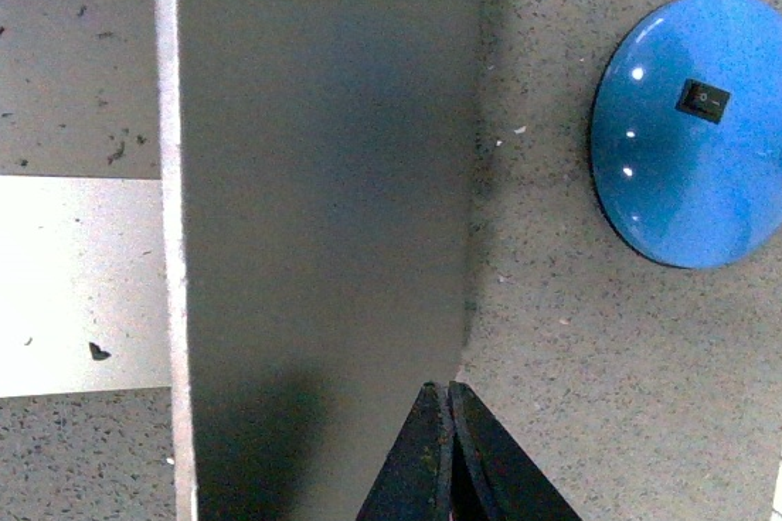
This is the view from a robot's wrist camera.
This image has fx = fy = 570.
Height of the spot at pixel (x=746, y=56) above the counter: 22 mm
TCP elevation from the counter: 155 mm
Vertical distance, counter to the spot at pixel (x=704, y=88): 32 mm
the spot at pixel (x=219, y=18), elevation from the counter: 171 mm
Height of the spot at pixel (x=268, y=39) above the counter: 163 mm
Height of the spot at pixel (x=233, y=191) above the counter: 169 mm
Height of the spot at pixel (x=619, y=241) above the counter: 0 mm
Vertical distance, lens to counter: 243 mm
